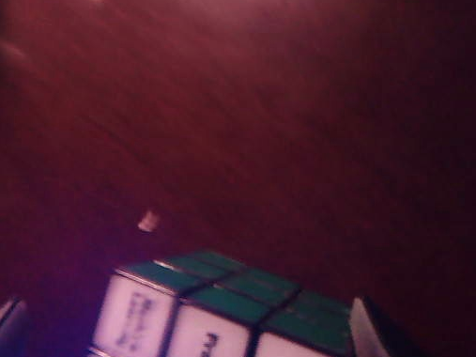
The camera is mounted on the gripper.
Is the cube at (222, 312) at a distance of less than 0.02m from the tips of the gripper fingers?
Yep.
